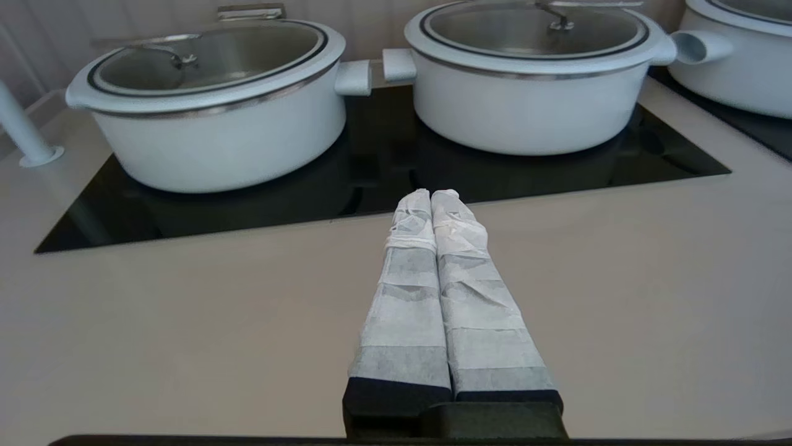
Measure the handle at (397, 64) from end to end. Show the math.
Actual size ~ 4.3 cm
Opposite edges: (383, 66), (414, 63)
Size in pixels = sqrt((414 - 383)**2 + (66 - 63)**2) = 31 px
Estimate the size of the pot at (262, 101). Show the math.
Actual size ~ 32.1 cm
Opposite edges: (101, 129), (370, 83)
Size in pixels = sqrt((370 - 101)**2 + (129 - 83)**2) = 273 px
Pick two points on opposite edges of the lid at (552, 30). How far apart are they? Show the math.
Actual size ~ 28.2 cm
Opposite edges: (421, 23), (645, 35)
Size in pixels = sqrt((645 - 421)**2 + (35 - 23)**2) = 224 px
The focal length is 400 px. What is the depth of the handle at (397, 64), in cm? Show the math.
Distance from the camera = focal length * actual size / size in pixels = 400 * 4.3 / 31 = 55.5 cm
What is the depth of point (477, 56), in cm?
46.0
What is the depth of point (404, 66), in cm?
55.4
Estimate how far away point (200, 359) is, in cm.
32.9
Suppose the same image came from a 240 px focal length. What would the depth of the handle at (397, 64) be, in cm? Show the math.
Distance from the camera = focal length * actual size / size in pixels = 240 * 4.3 / 31 = 33.3 cm
